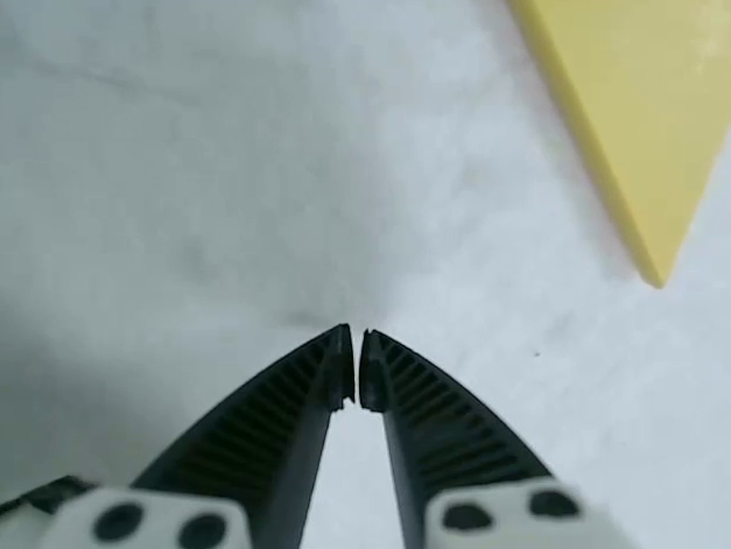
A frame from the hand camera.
At what distance from the camera does the yellow triangle at column 625, row 110 appear? Answer in mm. 111
camera to the surface at column 532, row 120 distance pls
Answer in mm. 118
What distance is the surface at column 255, row 22 from the camera at? Answer in mm. 111
Is the surface at column 1, row 243 at less than 70 mm from the camera? No
